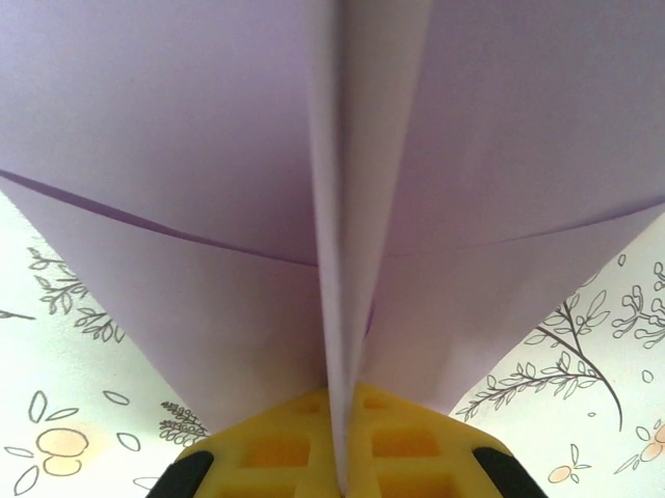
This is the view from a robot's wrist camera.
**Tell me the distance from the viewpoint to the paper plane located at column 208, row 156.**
Around 6.4 cm.

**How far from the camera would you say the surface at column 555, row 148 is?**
Its depth is about 8.0 cm.

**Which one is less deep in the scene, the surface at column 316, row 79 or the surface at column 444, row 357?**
It's the surface at column 316, row 79.

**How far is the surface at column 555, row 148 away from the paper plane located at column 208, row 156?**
I'd say 6.6 cm.

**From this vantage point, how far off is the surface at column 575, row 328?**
10.2 cm from the camera.

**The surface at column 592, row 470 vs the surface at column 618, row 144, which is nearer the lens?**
The surface at column 618, row 144, I think.

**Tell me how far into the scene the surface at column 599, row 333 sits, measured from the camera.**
It's 10.5 cm away.

